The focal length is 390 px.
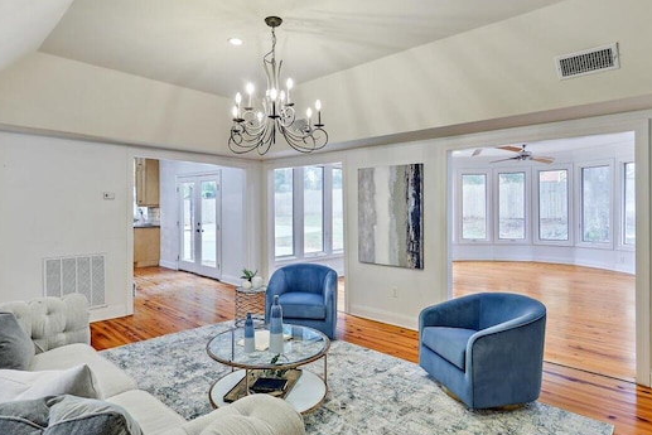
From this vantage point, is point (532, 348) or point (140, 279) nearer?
point (532, 348)

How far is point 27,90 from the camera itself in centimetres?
368

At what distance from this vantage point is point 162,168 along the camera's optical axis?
917 centimetres

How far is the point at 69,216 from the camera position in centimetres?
457

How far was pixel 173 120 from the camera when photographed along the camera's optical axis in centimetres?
489

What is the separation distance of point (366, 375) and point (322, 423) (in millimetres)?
839

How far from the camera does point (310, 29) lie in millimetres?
3317

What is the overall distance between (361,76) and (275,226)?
358cm

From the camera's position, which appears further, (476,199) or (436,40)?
(476,199)

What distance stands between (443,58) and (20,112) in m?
4.12

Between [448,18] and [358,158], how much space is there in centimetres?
236

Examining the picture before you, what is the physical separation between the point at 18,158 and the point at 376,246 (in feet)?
14.1

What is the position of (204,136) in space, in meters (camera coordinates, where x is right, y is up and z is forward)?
(-1.68, 1.12, 5.30)

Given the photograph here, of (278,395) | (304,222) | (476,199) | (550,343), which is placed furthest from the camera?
(476,199)

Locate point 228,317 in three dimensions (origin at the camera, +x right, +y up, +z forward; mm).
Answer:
(-1289, -1308, 5137)

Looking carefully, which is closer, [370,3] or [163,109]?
[370,3]

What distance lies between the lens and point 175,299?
6.06 meters

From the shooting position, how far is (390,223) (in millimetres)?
4981

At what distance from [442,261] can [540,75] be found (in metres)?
2.16

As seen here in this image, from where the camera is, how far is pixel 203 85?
4691mm

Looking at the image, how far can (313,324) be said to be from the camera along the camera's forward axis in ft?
13.7

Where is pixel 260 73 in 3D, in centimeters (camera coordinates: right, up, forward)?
(-75, 163, 435)

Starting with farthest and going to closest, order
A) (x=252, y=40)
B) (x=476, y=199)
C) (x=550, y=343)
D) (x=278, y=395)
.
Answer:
(x=476, y=199)
(x=550, y=343)
(x=252, y=40)
(x=278, y=395)
